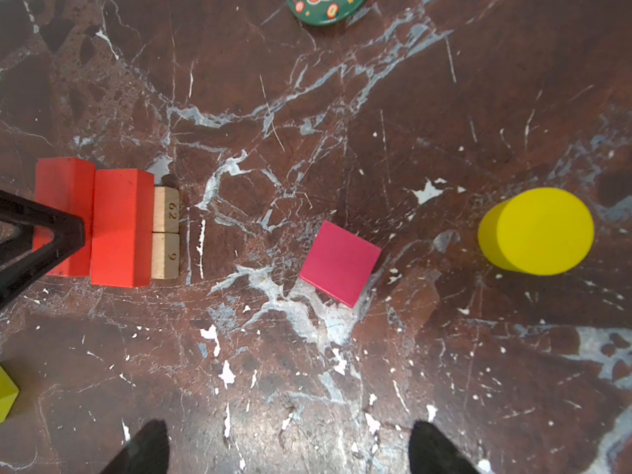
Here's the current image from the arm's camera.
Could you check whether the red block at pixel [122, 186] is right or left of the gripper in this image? left
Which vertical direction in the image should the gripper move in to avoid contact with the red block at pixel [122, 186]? down
